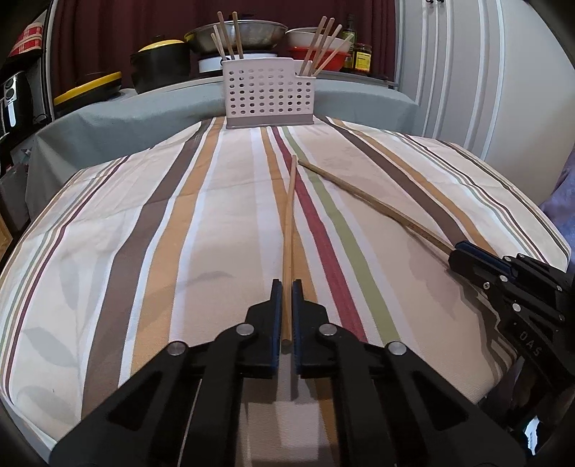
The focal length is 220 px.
how far away is point <181, 99> from the camera in this shot Answer: 17.7 inches
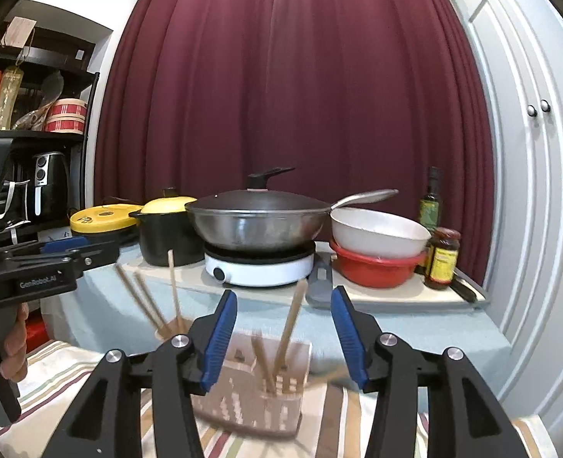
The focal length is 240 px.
how far away is point <322, 315> from the camera in this shot Answer: 15.7 inches
